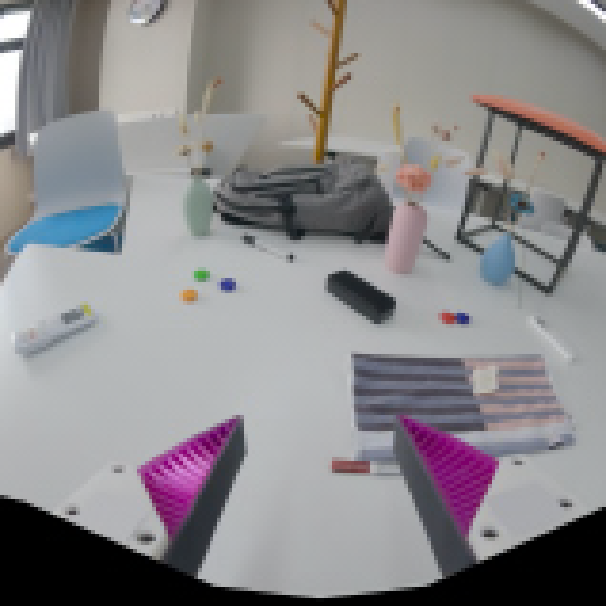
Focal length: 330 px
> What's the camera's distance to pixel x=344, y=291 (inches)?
Looks like 23.0 in.
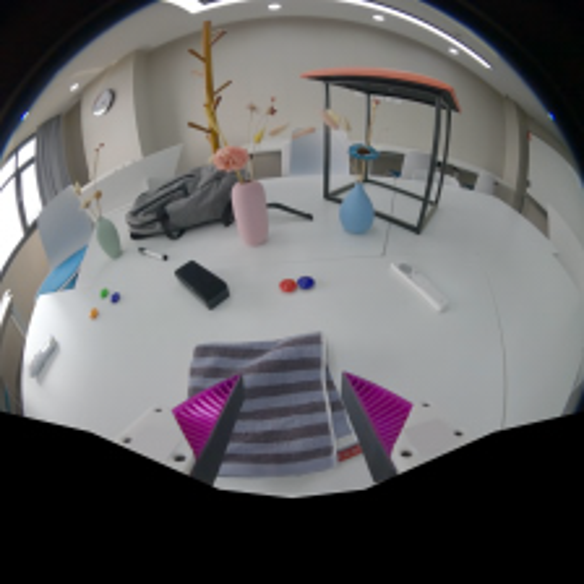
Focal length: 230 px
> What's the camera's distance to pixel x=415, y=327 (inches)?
Looks like 13.3 in.
